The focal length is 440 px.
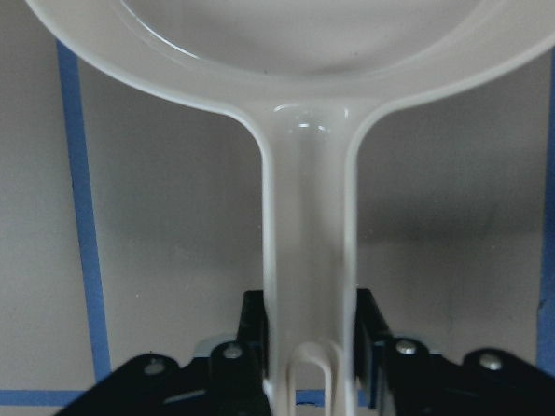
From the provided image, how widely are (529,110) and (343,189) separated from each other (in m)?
0.12

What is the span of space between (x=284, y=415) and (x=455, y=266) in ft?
0.40

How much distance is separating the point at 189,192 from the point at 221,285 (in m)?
0.05

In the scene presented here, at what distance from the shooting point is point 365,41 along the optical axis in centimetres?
18.7

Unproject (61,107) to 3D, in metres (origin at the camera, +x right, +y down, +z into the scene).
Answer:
(-0.109, -0.051, 0.220)

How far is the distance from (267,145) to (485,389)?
0.305 ft

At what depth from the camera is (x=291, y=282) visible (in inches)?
5.96

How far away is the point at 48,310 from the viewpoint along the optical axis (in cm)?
23.7

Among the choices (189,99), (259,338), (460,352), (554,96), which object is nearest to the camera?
(259,338)

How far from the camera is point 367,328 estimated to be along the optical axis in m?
0.13

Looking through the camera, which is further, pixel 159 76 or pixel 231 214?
pixel 231 214

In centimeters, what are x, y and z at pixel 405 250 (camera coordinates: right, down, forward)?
(6.5, 2.2, 22.3)

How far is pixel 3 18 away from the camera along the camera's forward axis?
0.703ft

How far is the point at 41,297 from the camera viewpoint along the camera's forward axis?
0.775ft

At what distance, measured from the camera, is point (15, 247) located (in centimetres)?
23.3

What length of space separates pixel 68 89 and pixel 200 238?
10.0 cm

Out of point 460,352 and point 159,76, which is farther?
point 460,352

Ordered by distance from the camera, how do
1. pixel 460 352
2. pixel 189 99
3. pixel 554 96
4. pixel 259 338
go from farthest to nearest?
pixel 460 352
pixel 554 96
pixel 189 99
pixel 259 338

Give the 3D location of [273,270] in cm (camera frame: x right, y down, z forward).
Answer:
(-0.1, 2.1, 14.6)

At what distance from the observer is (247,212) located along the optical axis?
223mm

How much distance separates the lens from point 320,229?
0.15 m

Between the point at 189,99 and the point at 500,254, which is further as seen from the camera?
the point at 500,254

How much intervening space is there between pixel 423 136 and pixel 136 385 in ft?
0.56
